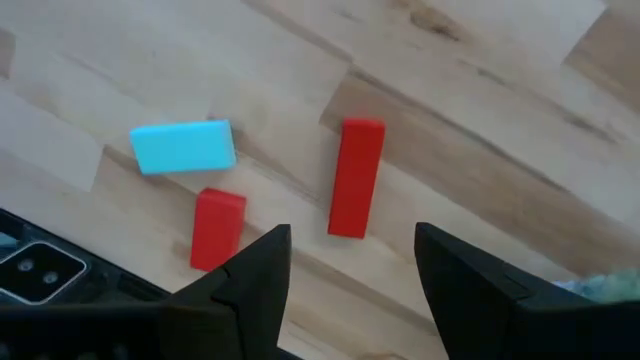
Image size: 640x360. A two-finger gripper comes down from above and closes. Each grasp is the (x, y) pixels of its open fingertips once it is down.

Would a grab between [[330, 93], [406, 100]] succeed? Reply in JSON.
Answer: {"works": false, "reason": "misses"}

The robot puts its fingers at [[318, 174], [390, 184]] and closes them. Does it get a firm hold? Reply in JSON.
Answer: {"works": true}

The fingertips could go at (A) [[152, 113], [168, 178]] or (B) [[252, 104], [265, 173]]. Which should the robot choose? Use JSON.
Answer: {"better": "A", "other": "misses"}

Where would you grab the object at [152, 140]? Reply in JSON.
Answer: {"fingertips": [[128, 137], [252, 151]]}

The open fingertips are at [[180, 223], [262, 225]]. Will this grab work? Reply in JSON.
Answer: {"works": true}

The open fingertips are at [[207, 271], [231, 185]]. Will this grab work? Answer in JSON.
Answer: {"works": true}

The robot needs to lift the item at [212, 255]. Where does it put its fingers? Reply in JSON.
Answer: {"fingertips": [[184, 220], [256, 240]]}

